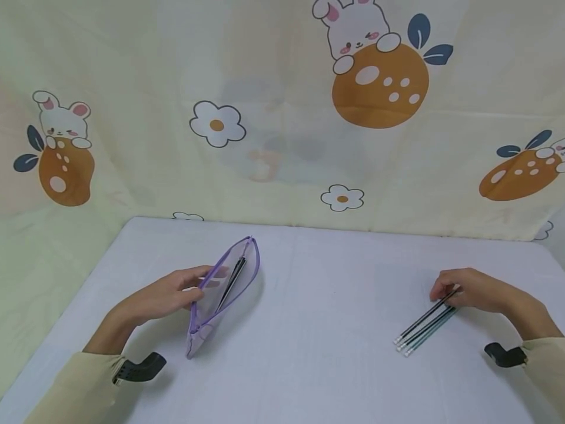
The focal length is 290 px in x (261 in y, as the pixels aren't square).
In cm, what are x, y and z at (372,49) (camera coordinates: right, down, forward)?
(11.8, -23.7, 37.5)

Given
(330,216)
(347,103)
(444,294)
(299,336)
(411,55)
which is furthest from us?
(330,216)

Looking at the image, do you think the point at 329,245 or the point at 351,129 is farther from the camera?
the point at 329,245

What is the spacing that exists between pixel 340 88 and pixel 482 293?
428mm

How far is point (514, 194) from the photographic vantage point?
0.550 meters

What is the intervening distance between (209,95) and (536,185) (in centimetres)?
61.2

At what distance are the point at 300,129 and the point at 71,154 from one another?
0.408 m

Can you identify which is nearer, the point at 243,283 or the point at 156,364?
the point at 156,364

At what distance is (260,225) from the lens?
71.0 cm

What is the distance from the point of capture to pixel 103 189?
0.619 m

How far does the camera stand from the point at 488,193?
0.550 meters

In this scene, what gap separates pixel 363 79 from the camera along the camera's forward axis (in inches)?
15.85

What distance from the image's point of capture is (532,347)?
0.388 metres

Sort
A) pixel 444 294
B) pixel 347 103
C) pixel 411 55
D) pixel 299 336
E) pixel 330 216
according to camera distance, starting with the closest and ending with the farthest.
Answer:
pixel 411 55 → pixel 347 103 → pixel 299 336 → pixel 444 294 → pixel 330 216

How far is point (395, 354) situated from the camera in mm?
476

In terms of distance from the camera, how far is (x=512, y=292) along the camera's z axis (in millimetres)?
436

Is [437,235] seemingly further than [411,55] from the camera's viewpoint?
Yes

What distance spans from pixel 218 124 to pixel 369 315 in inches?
18.13

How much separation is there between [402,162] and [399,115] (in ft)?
0.353

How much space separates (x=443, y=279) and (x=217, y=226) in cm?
49.9

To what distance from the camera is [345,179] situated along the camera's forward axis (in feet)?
1.826

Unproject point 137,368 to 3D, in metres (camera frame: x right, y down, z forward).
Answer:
(-0.188, 0.226, 0.386)

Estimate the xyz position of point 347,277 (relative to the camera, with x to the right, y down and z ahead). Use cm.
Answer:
(13.6, 15.0, 59.3)
